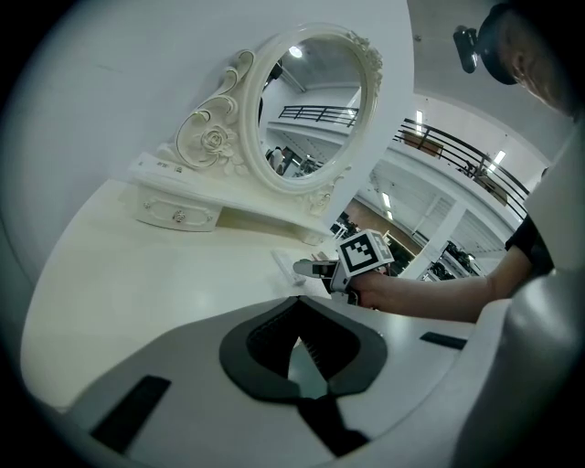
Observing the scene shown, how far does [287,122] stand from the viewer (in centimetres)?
459.7

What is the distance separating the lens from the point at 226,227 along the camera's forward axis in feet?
1.192

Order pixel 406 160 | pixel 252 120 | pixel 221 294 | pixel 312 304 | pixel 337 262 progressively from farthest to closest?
pixel 406 160 > pixel 252 120 > pixel 337 262 > pixel 221 294 > pixel 312 304

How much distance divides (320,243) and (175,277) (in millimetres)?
597

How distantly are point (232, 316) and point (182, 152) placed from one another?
0.372m

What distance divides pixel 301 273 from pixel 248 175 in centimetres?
32.4

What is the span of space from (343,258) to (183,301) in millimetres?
261

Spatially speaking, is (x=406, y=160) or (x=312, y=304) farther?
(x=406, y=160)

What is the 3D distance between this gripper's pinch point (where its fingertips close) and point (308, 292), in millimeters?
248

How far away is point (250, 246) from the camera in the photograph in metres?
0.363

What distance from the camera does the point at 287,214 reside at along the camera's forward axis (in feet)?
1.604

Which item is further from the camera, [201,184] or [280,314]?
[201,184]

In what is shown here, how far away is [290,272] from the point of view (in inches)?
13.97

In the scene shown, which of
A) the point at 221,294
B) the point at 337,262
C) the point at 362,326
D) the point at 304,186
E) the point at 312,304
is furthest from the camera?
the point at 304,186

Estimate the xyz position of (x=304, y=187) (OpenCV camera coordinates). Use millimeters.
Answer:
(44, -182, 545)

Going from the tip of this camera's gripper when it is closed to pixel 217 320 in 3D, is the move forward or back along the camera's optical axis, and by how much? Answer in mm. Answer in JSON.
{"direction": "back", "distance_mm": 43}

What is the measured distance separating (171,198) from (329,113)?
536.6cm

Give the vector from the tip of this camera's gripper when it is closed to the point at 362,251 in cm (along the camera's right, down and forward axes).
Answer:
(10.7, -2.1, 10.6)

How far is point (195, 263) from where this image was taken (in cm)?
21.4

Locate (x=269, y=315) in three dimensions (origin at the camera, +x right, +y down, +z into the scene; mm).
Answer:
(-15, 51, 76)

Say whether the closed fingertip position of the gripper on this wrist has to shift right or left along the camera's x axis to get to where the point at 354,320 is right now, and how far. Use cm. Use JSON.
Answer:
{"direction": "right", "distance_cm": 2.7}

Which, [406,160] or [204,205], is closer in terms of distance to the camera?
[204,205]

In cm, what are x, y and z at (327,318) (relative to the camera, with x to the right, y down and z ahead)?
(2.0, 5.1, 7.3)

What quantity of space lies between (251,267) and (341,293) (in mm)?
197

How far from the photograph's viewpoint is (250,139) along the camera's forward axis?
31.8 centimetres

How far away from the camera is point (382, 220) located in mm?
4659

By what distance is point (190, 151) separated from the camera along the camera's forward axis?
256 mm
